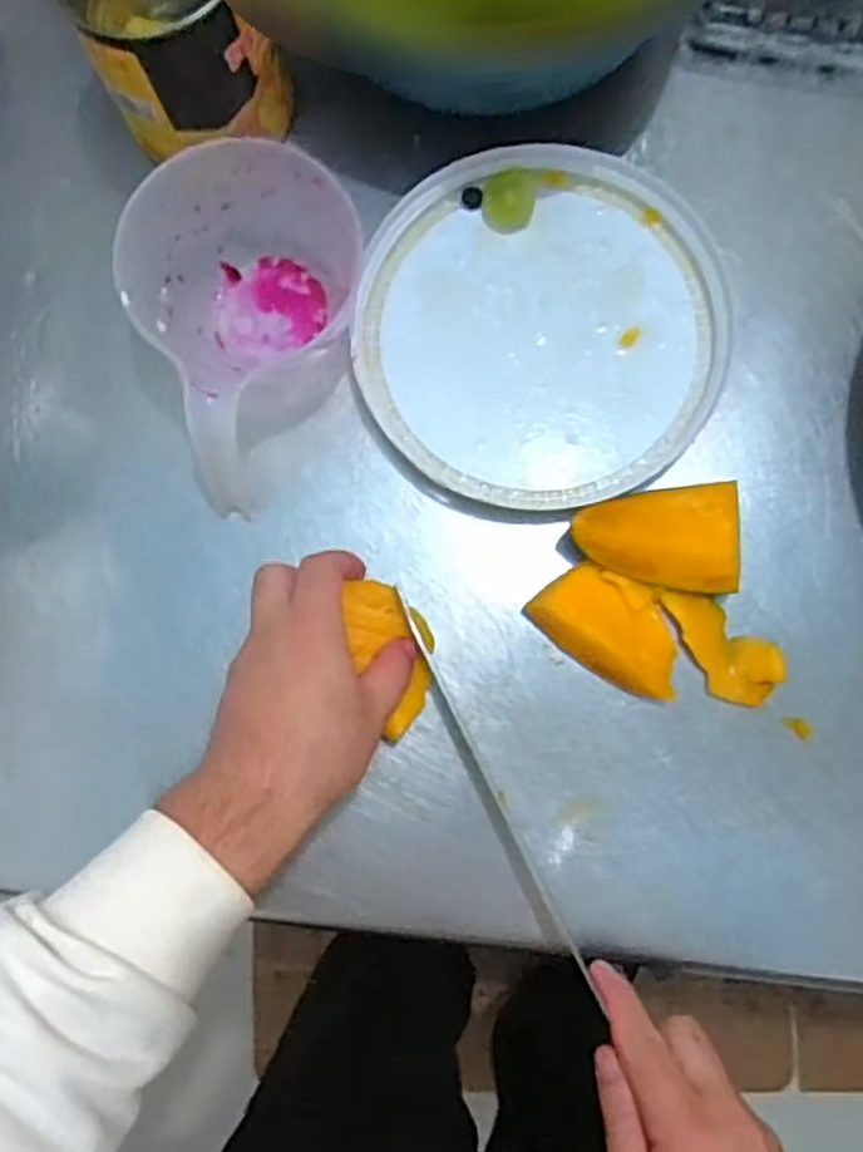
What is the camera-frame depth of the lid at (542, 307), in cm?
47.8
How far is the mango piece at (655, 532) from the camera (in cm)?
45.2
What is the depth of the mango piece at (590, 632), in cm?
44.9
